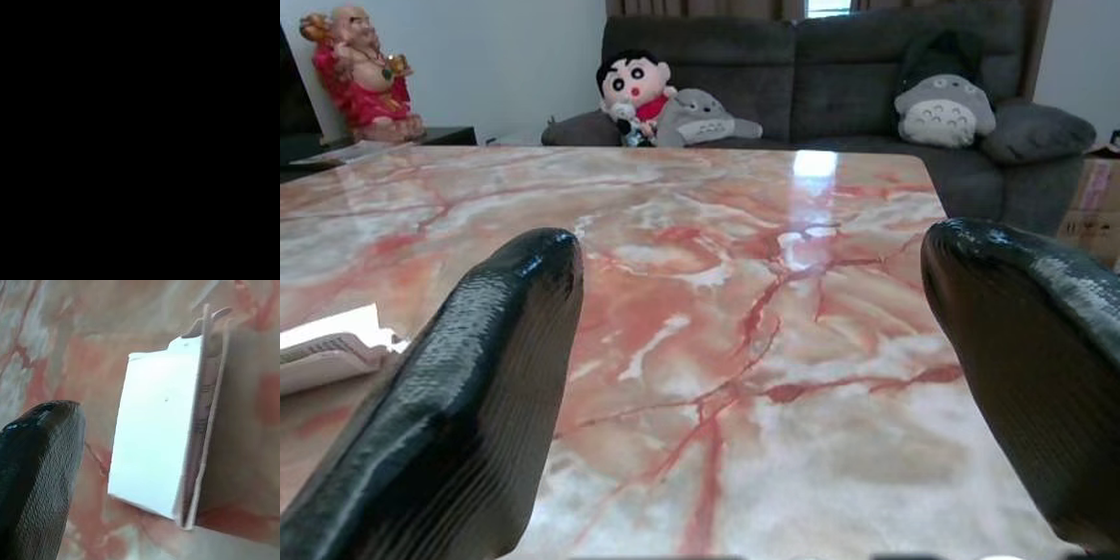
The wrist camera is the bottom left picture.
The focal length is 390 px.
Operator: what depth is pixel (x=166, y=287) at
Robot: 262 mm
Operator: What depth does the camera see pixel (x=141, y=357) at?
Robot: 221 mm
Operator: I want the one farther from the camera, pixel (x=52, y=452) or pixel (x=136, y=546).
Robot: pixel (x=136, y=546)
Operator: Pixel (x=94, y=333) and the small white folded paper packet located at (x=166, y=432): distance?
Robot: 161 mm
Operator: Estimate depth: the small white folded paper packet located at (x=166, y=432).
Robot: 191 mm
Operator: How far off is pixel (x=172, y=468) from pixel (x=136, y=546)?
Robot: 49 mm
